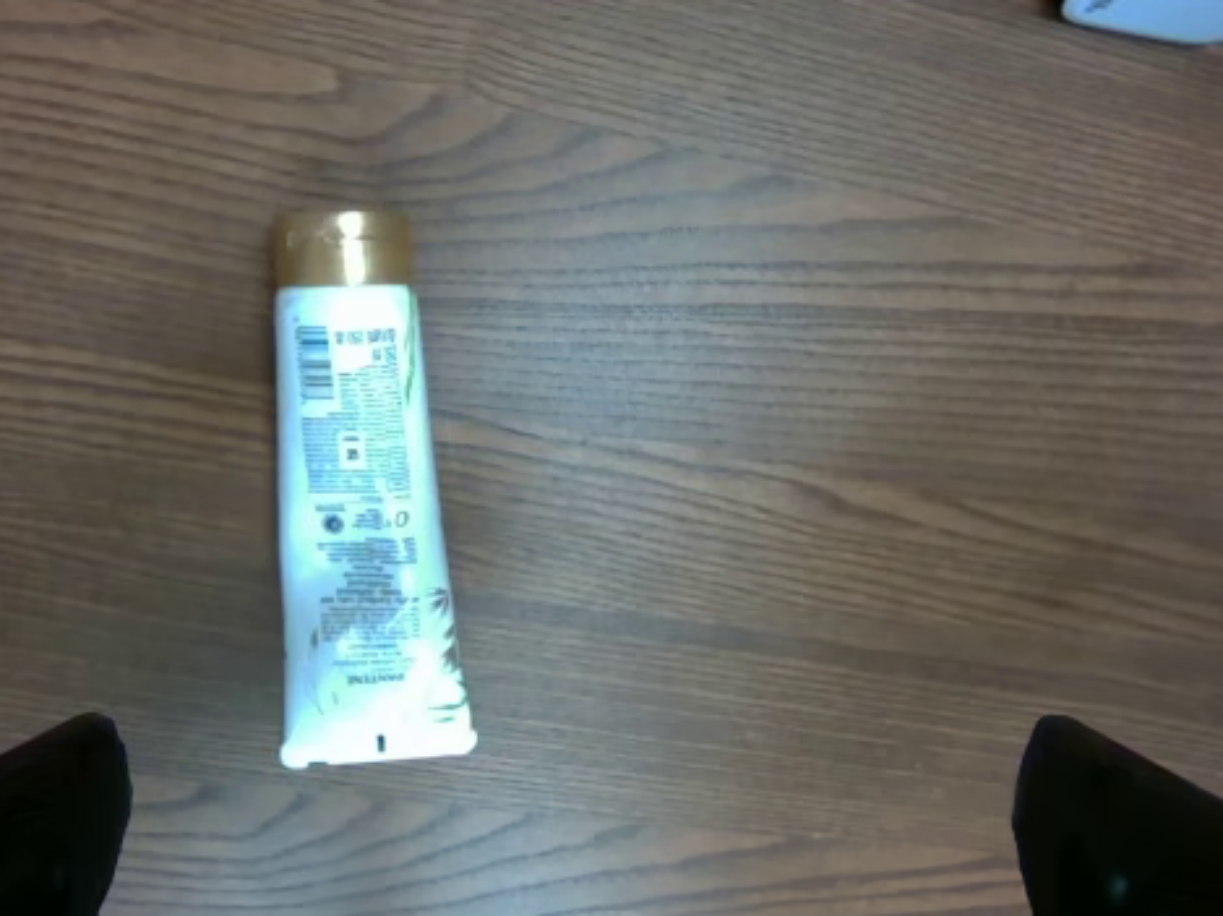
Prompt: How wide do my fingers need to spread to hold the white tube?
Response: Maybe 5.7 cm.

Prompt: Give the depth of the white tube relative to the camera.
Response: 32.4 cm.

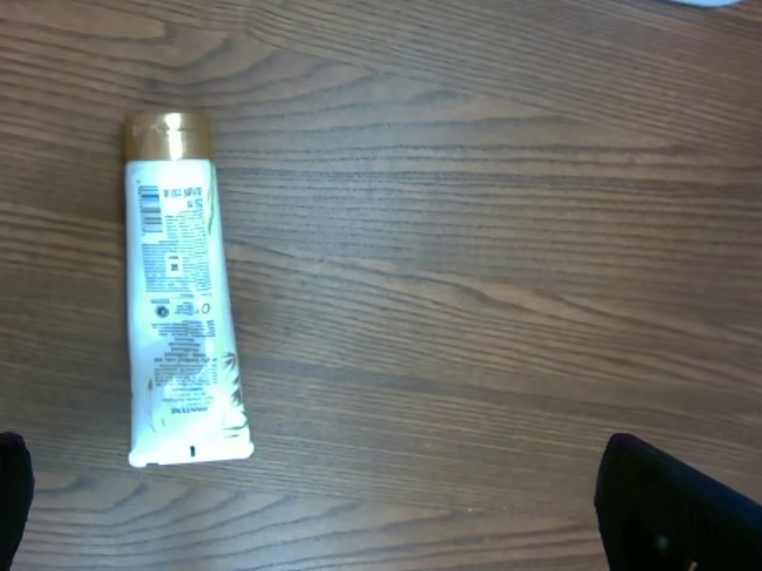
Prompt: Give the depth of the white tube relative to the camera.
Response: 32.5 cm.

